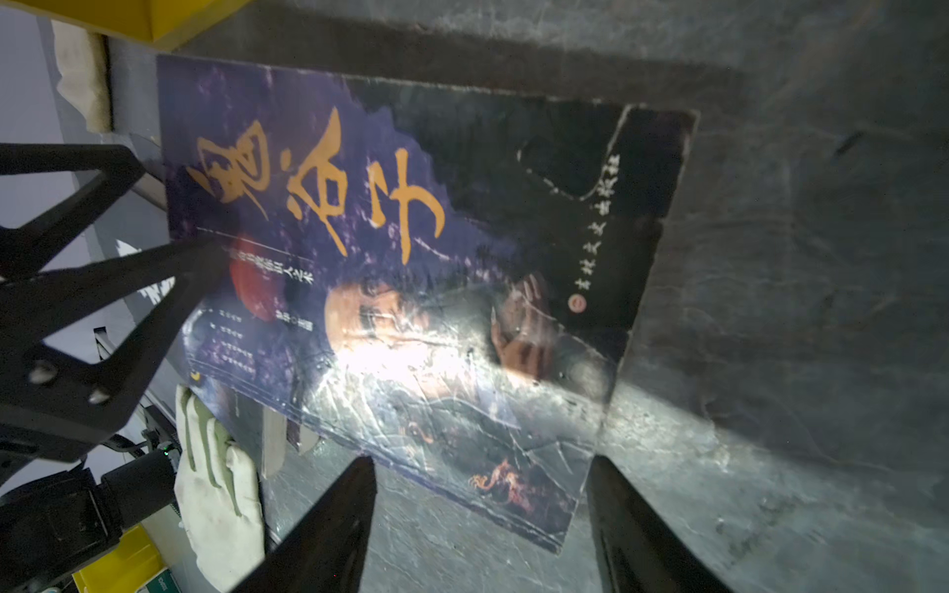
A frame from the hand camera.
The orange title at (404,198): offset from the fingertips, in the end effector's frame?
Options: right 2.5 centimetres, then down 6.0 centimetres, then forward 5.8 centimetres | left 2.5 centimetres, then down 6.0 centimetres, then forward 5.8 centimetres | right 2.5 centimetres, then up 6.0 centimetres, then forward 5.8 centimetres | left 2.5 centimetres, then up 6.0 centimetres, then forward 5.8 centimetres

left 2.5 centimetres, then up 6.0 centimetres, then forward 5.8 centimetres

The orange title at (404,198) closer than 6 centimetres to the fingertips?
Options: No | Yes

No

